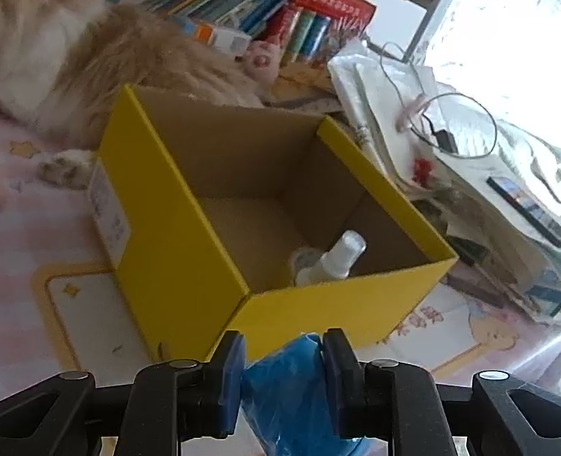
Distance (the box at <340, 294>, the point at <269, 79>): 57.6 cm
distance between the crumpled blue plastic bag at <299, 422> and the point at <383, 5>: 120.1 cm
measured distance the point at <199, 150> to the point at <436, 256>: 23.8 cm
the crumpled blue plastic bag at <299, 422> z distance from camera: 12.3 cm
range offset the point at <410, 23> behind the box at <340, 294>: 80.4 cm
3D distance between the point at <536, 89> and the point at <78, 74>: 203.8 cm
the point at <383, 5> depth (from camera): 113.5 cm
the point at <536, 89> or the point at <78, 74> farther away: the point at <536, 89>
